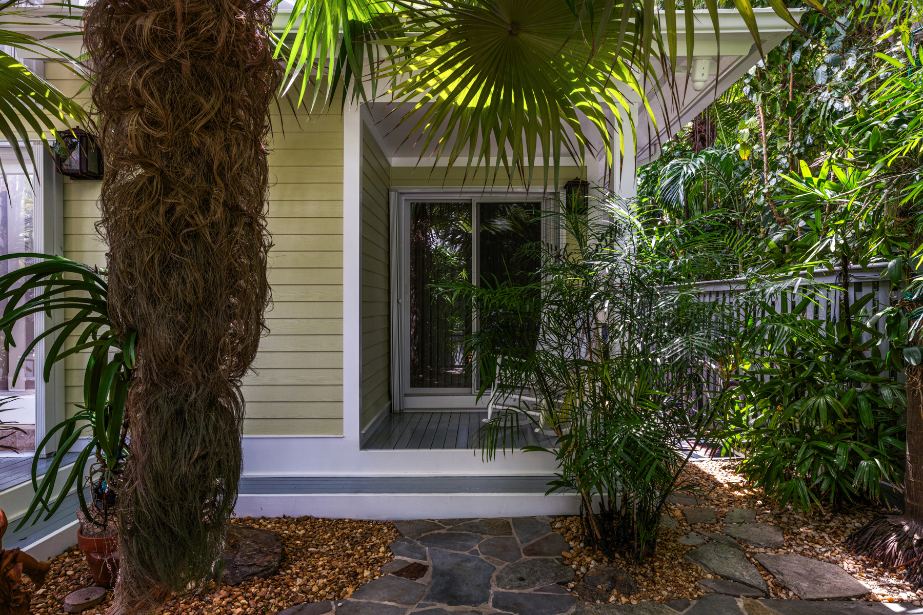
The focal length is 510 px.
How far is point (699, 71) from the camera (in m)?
2.89
